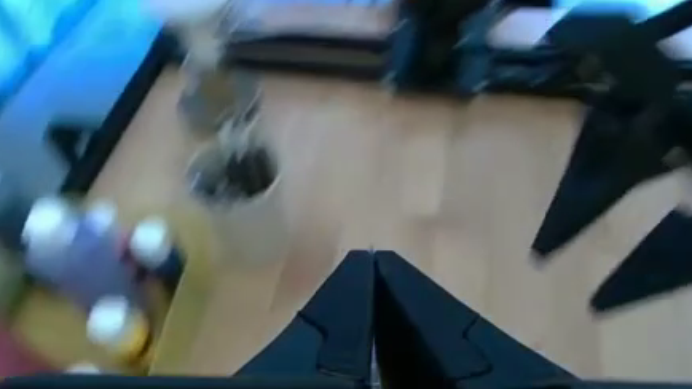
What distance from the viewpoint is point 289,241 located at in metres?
0.513

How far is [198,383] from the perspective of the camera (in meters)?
0.035

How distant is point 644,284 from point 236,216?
0.937 feet

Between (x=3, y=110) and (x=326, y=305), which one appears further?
(x=3, y=110)

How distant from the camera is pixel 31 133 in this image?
182.9 cm

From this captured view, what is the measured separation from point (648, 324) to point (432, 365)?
0.464 m

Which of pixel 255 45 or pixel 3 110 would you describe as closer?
pixel 255 45

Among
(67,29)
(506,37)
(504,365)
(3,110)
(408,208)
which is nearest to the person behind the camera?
(504,365)

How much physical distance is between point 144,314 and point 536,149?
1.412 ft

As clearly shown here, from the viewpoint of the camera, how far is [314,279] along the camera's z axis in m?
0.487

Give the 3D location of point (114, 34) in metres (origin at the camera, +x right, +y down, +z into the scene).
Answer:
(-1.026, -0.708, 2.204)

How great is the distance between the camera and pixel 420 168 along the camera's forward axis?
1.849 feet

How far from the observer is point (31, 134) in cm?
182.3

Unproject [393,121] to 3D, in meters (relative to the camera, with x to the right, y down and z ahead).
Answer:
(0.054, -0.085, 0.608)

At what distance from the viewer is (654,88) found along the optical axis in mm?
217

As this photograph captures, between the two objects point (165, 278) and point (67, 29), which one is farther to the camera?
point (67, 29)

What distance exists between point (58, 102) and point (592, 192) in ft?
6.921

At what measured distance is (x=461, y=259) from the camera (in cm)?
49.4

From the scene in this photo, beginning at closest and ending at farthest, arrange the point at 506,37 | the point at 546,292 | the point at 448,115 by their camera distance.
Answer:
the point at 546,292 → the point at 448,115 → the point at 506,37

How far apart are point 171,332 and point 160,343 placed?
19 mm

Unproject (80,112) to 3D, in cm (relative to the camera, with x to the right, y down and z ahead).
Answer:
(-100.5, -31.1, 188.8)

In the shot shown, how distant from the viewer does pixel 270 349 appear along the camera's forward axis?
0.066 m

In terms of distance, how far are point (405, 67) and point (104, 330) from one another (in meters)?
0.433
